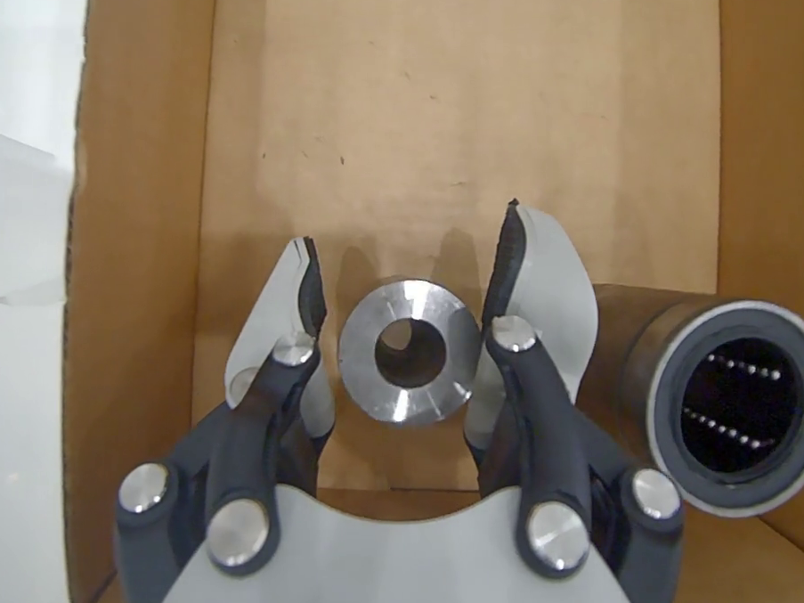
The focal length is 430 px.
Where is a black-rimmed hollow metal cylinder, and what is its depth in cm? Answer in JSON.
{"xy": [722, 389], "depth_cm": 11.0}
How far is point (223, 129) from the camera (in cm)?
15.4
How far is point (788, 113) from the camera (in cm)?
13.8
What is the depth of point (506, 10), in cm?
16.1
